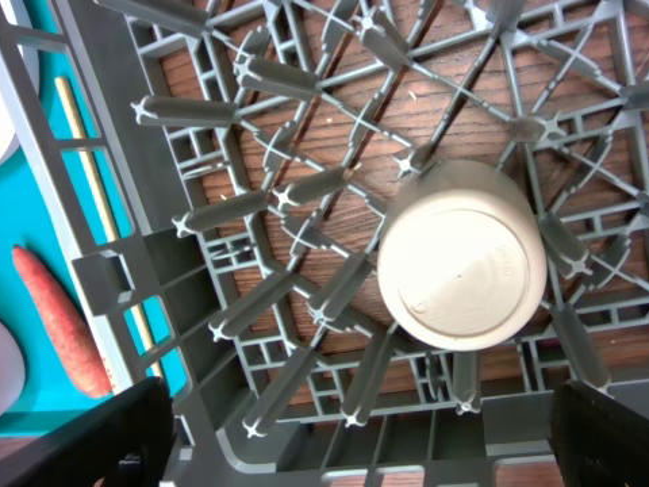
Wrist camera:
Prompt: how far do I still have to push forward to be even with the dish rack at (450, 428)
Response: Approximately 116 mm

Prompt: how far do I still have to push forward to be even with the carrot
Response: Approximately 197 mm

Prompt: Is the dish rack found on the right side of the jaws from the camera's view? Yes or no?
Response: Yes

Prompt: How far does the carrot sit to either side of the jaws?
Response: Left: 223 mm

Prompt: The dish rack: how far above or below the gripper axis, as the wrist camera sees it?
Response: Down: 135 mm

